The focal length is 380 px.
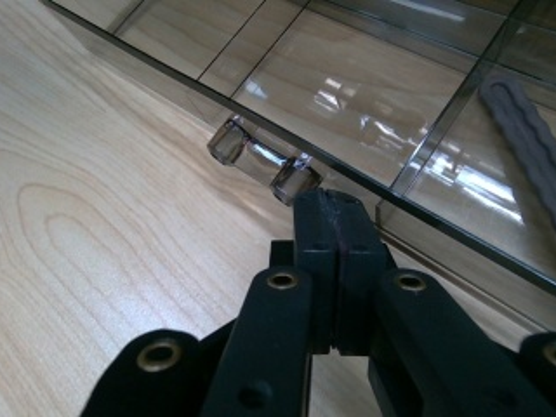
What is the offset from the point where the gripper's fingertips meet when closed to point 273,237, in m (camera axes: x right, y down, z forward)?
(-0.015, 0.002, 0.005)

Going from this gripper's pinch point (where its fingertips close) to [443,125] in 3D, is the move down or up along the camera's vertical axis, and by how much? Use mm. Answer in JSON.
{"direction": "up", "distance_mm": 33}

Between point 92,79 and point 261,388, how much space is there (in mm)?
161

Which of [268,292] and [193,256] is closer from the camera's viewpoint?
[268,292]

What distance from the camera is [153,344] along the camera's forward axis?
0.06 metres

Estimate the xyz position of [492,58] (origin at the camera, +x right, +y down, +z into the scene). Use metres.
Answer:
(0.070, -0.049, 0.120)

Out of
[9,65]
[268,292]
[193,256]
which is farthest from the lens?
[9,65]

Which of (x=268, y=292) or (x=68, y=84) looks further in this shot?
(x=68, y=84)

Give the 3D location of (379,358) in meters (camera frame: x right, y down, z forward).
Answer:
(0.020, 0.029, 0.072)

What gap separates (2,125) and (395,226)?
0.564 feet

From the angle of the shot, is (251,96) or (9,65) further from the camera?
(9,65)

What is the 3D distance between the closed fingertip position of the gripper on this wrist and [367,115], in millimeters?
43

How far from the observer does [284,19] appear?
0.15 metres

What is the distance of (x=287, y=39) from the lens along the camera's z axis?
147mm

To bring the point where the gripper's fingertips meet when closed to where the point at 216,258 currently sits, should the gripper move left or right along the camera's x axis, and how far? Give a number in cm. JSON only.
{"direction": "left", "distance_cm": 3.3}

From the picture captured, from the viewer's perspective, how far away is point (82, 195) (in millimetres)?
142

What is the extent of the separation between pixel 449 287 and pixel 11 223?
0.504ft

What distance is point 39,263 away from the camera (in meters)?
0.14

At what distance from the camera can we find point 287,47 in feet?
0.47

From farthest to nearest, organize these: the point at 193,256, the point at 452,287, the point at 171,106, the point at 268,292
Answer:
1. the point at 171,106
2. the point at 193,256
3. the point at 452,287
4. the point at 268,292

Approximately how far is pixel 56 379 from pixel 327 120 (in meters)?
0.12

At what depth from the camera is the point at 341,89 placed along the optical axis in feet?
0.43

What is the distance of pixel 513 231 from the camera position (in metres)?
0.10

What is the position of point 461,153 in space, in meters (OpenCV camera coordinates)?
(0.056, -0.017, 0.112)

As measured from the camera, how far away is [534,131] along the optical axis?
0.347 feet

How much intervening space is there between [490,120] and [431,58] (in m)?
0.03
